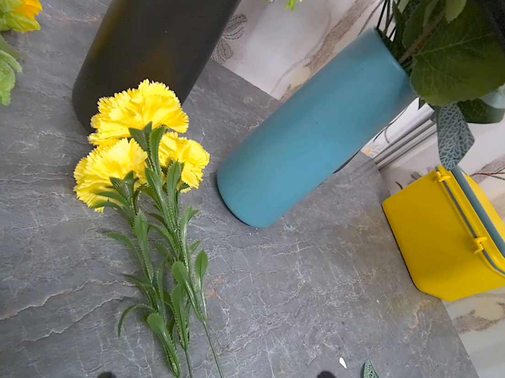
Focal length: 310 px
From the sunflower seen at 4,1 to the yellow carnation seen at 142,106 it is 161 mm.
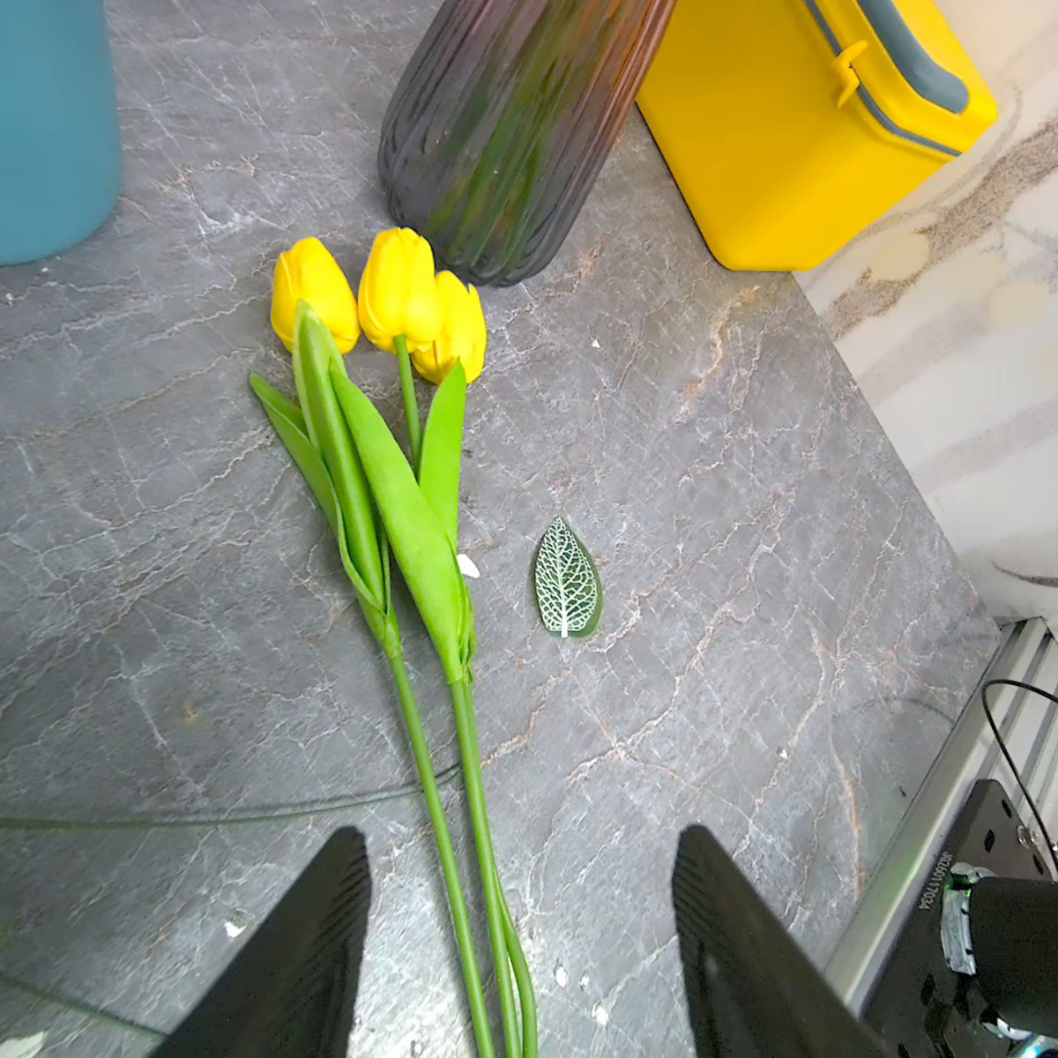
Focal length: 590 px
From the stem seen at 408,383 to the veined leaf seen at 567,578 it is 108 mm.
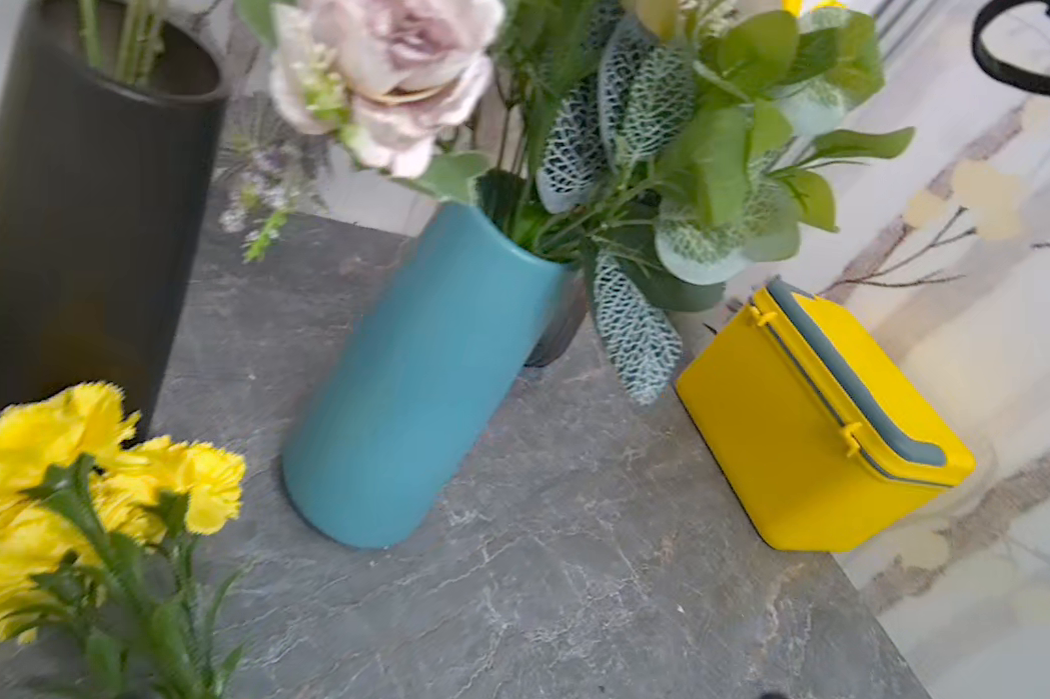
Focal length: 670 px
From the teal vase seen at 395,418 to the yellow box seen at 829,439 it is 447 mm.
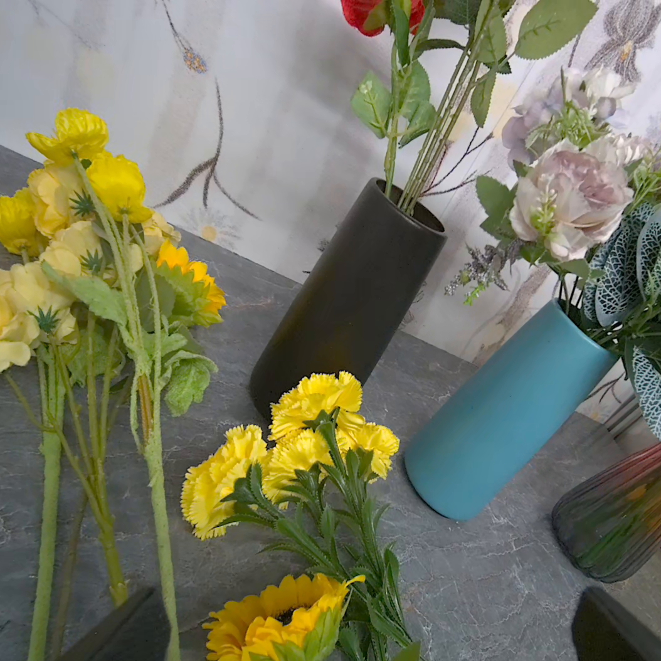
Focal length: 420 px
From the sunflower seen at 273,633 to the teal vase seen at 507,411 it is 239 mm.
